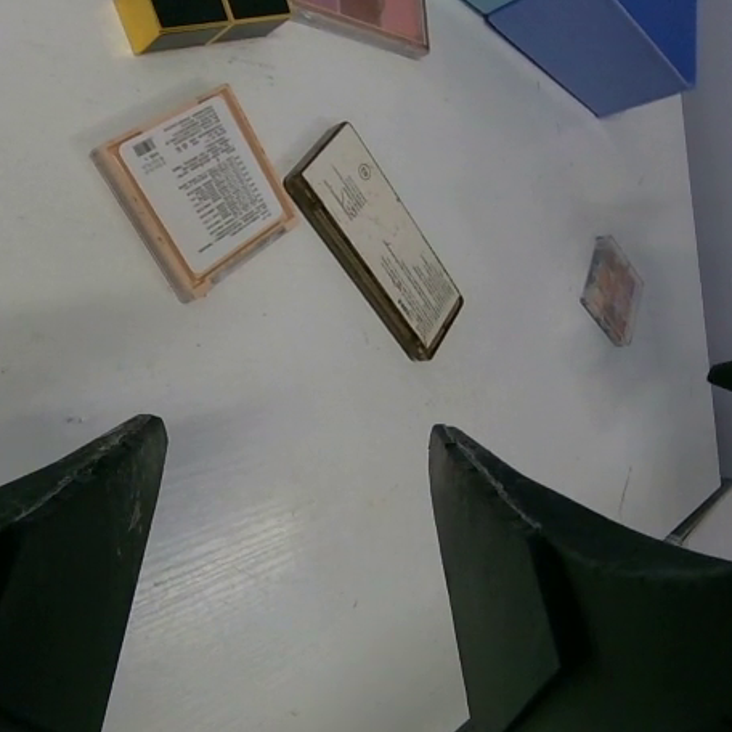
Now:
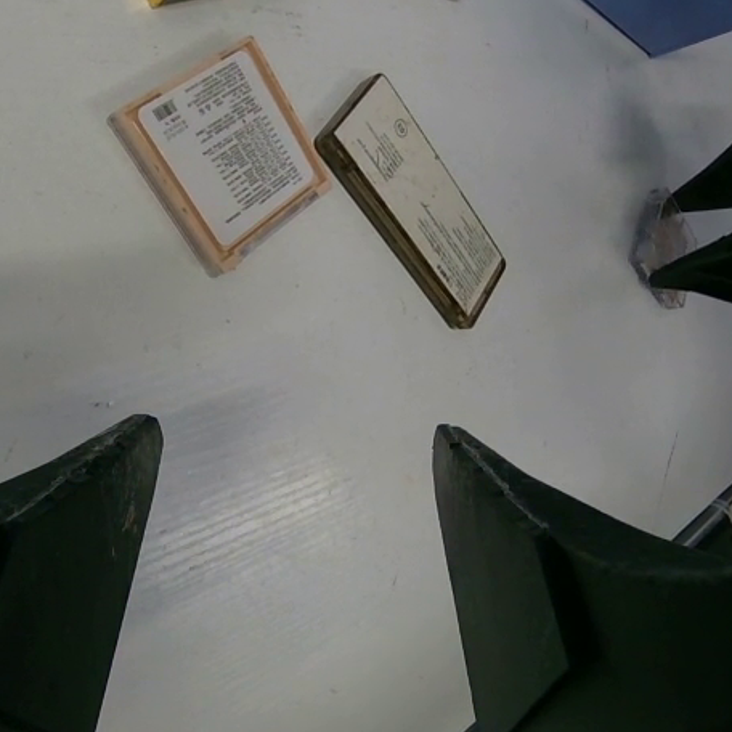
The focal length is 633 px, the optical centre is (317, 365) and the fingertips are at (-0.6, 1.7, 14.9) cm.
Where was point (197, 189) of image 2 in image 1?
[172, 220]
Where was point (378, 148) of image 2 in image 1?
[343, 189]
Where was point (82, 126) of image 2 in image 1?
[66, 158]
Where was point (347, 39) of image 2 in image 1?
[316, 90]
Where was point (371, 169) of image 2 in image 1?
[336, 208]
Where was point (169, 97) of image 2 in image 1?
[148, 135]
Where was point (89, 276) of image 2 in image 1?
[66, 298]
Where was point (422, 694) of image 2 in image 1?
[380, 717]
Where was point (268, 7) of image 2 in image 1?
[243, 58]
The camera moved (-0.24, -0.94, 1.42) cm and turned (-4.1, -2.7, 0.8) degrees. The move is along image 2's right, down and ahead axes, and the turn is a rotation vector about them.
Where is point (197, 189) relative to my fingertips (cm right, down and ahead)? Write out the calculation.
In image 1: (172, 220)
Lens distortion: small
Without the rotation = (172, 220) rotated by (4.1, 2.7, -0.8) degrees = (198, 175)
Disparity in y = 175 - 189 = -14 px
Pixels from centre = 175 - 365 = -190 px
Depth = (focal length * move down - pixels from centre * move ahead) / disparity = (633 * (-0.94) - (-190) * 1.42) / (-14) = (-595.02 - (-269.8)) / (-14) = -325.22 / (-14) = 23.2 cm
Right of the camera = (x - centre x) * depth / focal length = (197 - 317) * 23.2 / 633 = -4.4 cm
Down from the camera = (y - centre y) * depth / focal length = (189 - 365) * 23.2 / 633 = -6.5 cm
From the fingertips = (right, down, depth) - fingertips = (-4.4, -6.5, 23.2) - (-0.6, 1.7, 14.9) = (-3.8, -8.2, 8.3) cm
Between the fingers? no
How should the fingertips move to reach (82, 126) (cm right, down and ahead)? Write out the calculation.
In image 1: (66, 158)
Lens distortion: small, but there's too little parallax to triangulate reliably
Estimated depth ~ 22.1 cm
Right of the camera = (x - centre x) * depth / focal length = (82 - 317) * 22.1 / 633 = -8.2 cm
Down from the camera = (y - centre y) * depth / focal length = (126 - 365) * 22.1 / 633 = -8.3 cm
From the fingertips = (right, down, depth) - fingertips = (-8.2, -8.3, 22.1) - (-0.6, 1.7, 14.9) = (-7.6, -10.0, 7.2) cm
Between the fingers? no
